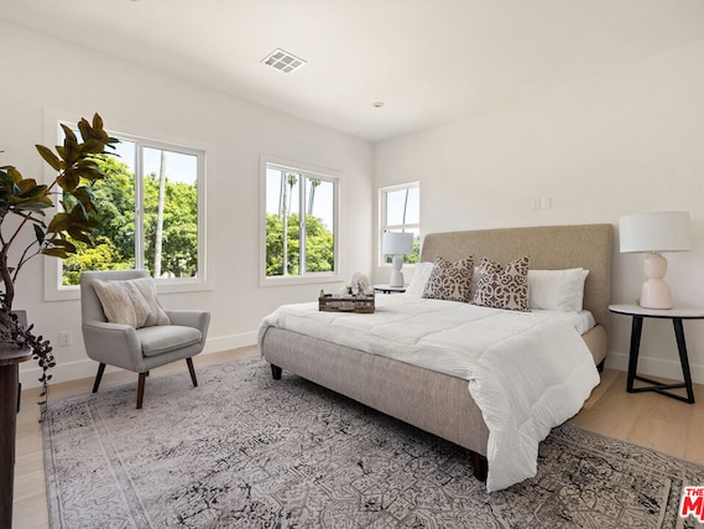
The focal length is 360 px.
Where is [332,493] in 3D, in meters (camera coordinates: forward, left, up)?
(1.55, 0.09, -0.99)

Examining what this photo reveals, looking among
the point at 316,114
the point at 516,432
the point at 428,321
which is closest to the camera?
the point at 516,432

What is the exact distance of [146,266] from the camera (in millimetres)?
3377

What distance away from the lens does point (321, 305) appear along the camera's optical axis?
2827 mm

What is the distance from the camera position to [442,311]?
109 inches

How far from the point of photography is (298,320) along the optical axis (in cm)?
268

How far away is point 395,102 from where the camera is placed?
12.9 feet

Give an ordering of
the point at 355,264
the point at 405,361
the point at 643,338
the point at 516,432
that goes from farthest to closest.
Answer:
the point at 355,264
the point at 643,338
the point at 405,361
the point at 516,432

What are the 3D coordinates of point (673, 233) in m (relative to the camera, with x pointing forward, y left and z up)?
(2.62, -2.30, 0.22)

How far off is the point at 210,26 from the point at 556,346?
10.5ft

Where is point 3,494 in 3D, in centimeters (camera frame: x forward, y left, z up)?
(110, 109, -72)

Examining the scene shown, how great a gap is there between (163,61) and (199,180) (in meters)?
1.07

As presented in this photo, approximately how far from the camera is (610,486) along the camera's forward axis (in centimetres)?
162

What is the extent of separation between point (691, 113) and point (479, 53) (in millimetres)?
1740

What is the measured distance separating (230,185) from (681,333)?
160 inches

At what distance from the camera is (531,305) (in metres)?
3.22

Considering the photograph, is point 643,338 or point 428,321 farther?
point 643,338

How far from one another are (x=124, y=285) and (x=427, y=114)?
11.9 ft

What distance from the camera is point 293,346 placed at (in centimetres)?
263

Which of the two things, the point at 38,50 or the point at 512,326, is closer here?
the point at 512,326

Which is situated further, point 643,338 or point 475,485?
point 643,338

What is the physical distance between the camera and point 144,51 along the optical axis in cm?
298

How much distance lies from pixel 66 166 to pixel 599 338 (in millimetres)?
3908
